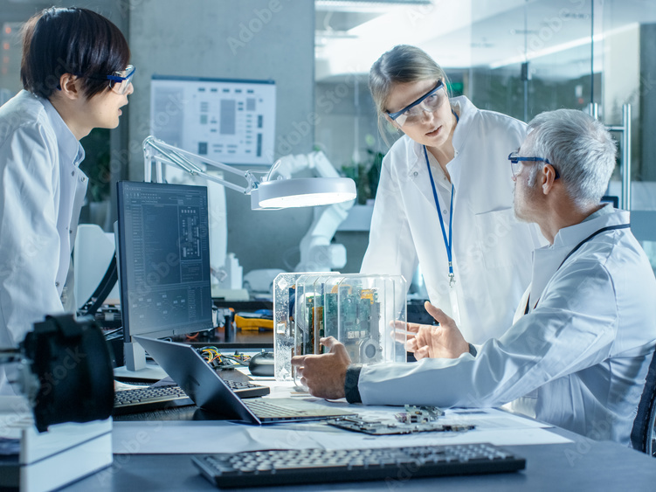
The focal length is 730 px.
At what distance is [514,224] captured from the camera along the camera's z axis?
2230 millimetres

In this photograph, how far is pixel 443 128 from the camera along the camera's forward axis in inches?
86.5

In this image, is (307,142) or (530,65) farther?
(530,65)

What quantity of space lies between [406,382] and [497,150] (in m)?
1.11

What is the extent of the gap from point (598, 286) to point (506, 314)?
84cm

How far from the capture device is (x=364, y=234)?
4.97 metres

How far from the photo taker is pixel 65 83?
1.69 meters

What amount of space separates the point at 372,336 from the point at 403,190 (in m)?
0.84

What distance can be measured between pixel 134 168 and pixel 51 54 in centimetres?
266

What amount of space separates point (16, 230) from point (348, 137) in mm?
6286

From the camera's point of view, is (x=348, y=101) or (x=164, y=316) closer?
(x=164, y=316)

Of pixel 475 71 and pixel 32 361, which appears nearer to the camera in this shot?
pixel 32 361

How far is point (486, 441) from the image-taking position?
1167 mm

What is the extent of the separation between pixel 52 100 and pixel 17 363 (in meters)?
1.01

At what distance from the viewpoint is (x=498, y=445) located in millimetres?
1182

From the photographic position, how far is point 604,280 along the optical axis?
1434 mm

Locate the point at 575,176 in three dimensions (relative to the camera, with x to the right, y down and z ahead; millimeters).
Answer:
(557, -156, 1612)

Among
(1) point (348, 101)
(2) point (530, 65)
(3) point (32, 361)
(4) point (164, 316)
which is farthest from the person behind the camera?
(1) point (348, 101)

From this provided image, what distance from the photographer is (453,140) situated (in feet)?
7.61

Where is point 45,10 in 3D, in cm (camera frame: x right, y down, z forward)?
(-64, -54, 170)

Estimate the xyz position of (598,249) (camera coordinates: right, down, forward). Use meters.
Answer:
(0.57, 0.01, 1.51)

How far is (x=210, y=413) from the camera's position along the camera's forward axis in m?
1.45

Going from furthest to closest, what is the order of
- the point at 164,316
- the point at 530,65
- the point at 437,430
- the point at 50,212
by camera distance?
the point at 530,65, the point at 164,316, the point at 50,212, the point at 437,430
